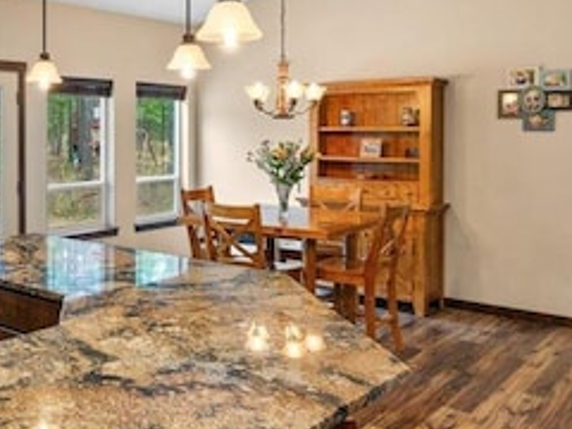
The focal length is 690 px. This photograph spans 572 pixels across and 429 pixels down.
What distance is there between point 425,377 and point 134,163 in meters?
3.37

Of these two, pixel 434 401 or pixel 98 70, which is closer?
pixel 434 401

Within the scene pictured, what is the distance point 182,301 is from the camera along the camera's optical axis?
2.55 meters

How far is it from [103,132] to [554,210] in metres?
3.77

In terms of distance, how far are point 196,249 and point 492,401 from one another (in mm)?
2043

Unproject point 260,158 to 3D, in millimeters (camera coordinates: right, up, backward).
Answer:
(-274, 554, -6906)

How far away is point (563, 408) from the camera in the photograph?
451cm

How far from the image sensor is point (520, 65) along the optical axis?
239 inches

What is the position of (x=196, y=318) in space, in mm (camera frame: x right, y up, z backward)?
(-306, -336, -2353)

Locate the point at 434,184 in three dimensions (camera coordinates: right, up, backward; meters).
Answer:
(1.15, 0.28, -6.28)

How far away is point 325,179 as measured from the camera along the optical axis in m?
6.71

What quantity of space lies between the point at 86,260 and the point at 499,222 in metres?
4.07

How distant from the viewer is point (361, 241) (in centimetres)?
622

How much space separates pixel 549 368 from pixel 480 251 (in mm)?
1418

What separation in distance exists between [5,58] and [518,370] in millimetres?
4270

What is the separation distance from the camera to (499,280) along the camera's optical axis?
639 centimetres

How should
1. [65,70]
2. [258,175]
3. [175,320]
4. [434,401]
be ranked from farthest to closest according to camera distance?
[258,175] → [65,70] → [434,401] → [175,320]

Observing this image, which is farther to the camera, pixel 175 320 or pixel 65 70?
pixel 65 70

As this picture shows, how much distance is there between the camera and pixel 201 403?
168 cm

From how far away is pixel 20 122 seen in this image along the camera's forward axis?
546cm

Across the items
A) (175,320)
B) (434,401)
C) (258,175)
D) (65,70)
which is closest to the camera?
(175,320)

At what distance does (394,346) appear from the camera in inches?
207
